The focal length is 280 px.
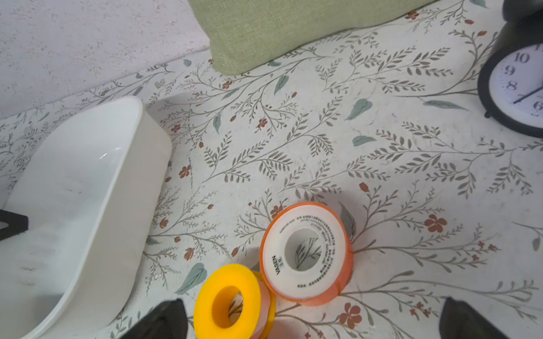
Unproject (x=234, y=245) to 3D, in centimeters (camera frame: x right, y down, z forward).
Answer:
(-3.3, 6.8, 27.4)

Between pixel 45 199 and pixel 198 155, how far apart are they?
0.594ft

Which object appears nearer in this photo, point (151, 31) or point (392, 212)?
point (392, 212)

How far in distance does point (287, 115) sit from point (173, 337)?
260 millimetres

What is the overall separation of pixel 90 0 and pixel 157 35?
0.341 feet

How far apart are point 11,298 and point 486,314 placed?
42.0 cm

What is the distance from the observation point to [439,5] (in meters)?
0.305

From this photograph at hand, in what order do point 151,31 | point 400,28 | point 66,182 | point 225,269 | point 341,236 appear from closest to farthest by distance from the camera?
1. point 341,236
2. point 225,269
3. point 400,28
4. point 66,182
5. point 151,31

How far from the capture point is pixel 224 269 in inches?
9.31

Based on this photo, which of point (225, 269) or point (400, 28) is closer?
point (225, 269)

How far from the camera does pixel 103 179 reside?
410 mm

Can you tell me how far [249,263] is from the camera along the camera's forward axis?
0.850 ft

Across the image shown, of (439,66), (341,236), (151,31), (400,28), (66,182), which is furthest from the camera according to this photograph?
(151,31)

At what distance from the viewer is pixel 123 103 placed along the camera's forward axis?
0.361 meters

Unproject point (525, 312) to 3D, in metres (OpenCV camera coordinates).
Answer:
(0.158, 0.084, 0.152)

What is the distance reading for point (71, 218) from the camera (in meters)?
0.385

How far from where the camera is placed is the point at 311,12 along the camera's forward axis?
31.9 centimetres

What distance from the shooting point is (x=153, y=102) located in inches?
18.70

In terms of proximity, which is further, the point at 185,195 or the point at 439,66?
the point at 185,195

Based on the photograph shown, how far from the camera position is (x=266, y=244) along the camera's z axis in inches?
9.18

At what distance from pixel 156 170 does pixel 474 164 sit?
0.327 metres

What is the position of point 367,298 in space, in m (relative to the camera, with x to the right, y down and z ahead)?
(0.073, 0.090, 0.200)

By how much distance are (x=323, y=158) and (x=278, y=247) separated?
3.80 inches
